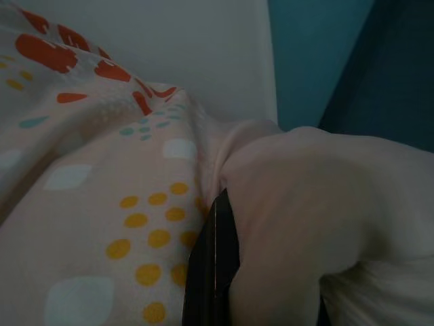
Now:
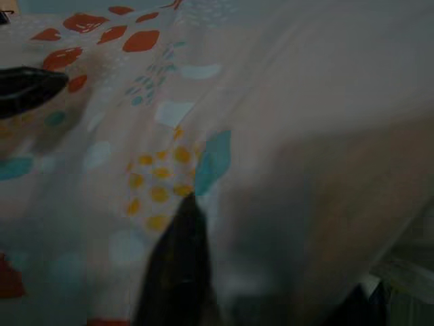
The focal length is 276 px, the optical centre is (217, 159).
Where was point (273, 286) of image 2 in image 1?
out of view
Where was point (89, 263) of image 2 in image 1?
out of view
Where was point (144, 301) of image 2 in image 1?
on the gripper
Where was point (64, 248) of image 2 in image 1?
out of view
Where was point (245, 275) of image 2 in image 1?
out of view
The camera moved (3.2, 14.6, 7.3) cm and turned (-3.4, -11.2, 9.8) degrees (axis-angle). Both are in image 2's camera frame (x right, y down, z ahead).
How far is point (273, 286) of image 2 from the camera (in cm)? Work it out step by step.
Match in image 1: out of view, so can't triangulate
Depth by eye ≈ 6.5 cm
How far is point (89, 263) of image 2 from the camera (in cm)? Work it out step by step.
Match in image 1: out of view, so can't triangulate
Depth by eye ≈ 10.5 cm
